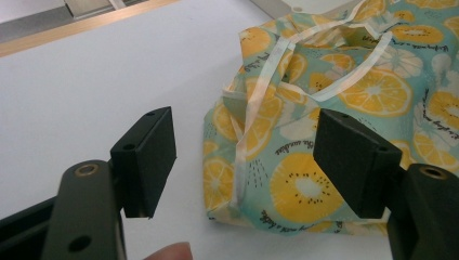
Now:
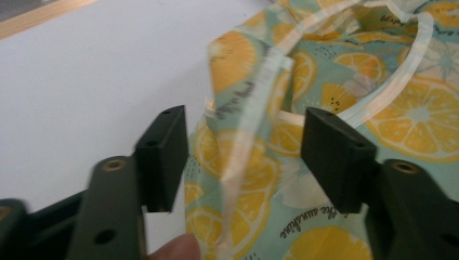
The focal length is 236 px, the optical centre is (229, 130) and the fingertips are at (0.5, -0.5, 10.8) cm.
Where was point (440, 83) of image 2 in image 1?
[389, 73]
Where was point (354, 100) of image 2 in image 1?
[331, 82]
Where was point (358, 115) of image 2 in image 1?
[333, 90]
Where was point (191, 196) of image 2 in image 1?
[208, 149]
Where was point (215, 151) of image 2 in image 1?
[228, 122]
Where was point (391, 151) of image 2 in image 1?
[353, 111]
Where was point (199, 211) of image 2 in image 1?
[214, 160]
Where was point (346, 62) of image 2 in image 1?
[328, 59]
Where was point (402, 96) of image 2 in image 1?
[363, 80]
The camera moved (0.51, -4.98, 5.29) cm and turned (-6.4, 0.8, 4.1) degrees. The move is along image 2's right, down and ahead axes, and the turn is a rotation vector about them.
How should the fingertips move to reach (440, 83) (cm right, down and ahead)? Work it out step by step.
Same point in image 1: (389, 73)
Lens distortion: small
With the camera's turn undone = (389, 73) rotated by (6.4, -0.8, -4.1) degrees = (384, 33)
Shift in x = 384 - 440 = -56 px
Pixels from centre = 384 - 229 = 155 px
Depth = (focal length × move right - pixels from centre × move ahead) / shift = (236 × 0.51 - 155 × 5.29) / (-56) = (120.36 - 819.95) / (-56) = -699.59 / (-56) = 12.5 cm
Right of the camera = (x - centre x) × depth / focal length = (440 - 229) × 12.5 / 236 = 11.2 cm
Down from the camera = (y - centre y) × depth / focal length = (83 - 130) × 12.5 / 236 = -2.5 cm
Offset = (right, down, depth) - fingertips = (11.2, -2.5, 12.5) - (0.5, -0.5, 10.8) = (10.7, -2.0, 1.7) cm
Would the fingertips close on that exact spot? no
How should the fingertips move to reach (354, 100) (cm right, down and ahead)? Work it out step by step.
Same point in image 1: (331, 82)
Lens distortion: small
With the camera's turn undone = (331, 82) rotated by (6.4, -0.8, -4.1) degrees = (326, 47)
Shift in y = 47 - 100 = -53 px
Pixels from centre = 47 - 130 = -83 px
Depth = (focal length × move down - pixels from centre × move ahead) / shift = (236 × (-4.98) - (-83) × 5.29) / (-53) = (-1175.28 - (-439.07)) / (-53) = -736.21 / (-53) = 13.9 cm
Right of the camera = (x - centre x) × depth / focal length = (354 - 229) × 13.9 / 236 = 7.4 cm
Down from the camera = (y - centre y) × depth / focal length = (100 - 130) × 13.9 / 236 = -1.8 cm
Offset = (right, down, depth) - fingertips = (7.4, -1.8, 13.9) - (0.5, -0.5, 10.8) = (6.9, -1.3, 3.1) cm
Would the fingertips close on that exact spot? no
